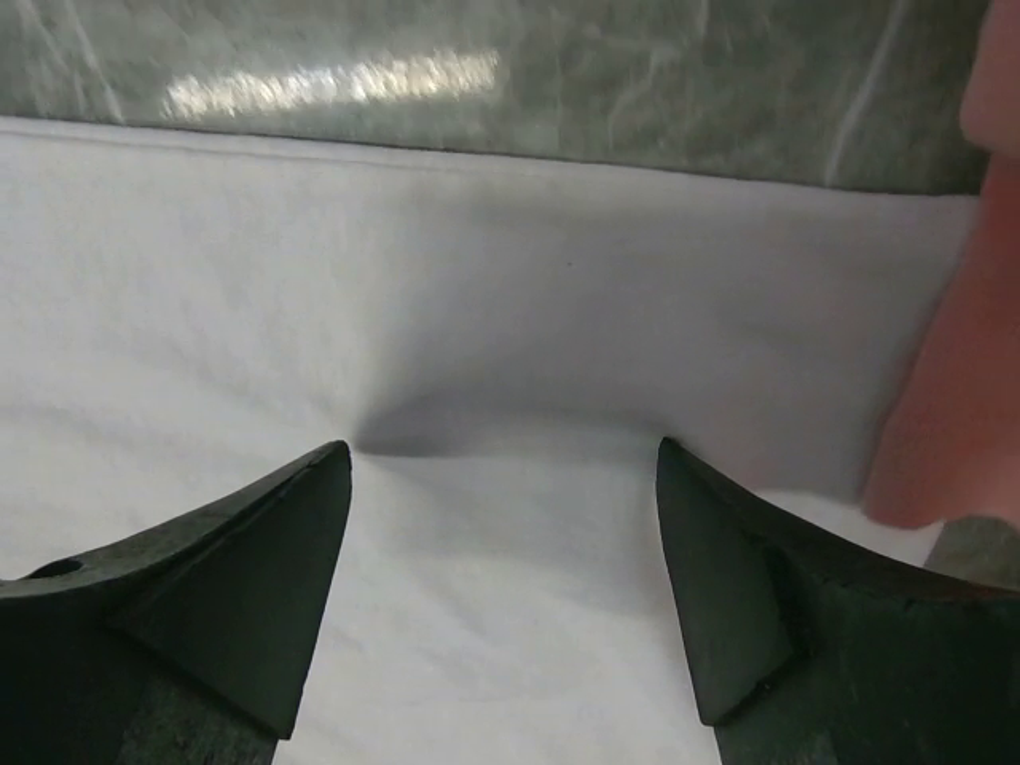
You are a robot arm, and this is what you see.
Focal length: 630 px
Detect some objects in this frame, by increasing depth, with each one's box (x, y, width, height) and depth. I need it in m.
- pink cloth: [867, 0, 153, 528]; 0.127 m
- white cloth: [0, 120, 974, 645]; 0.144 m

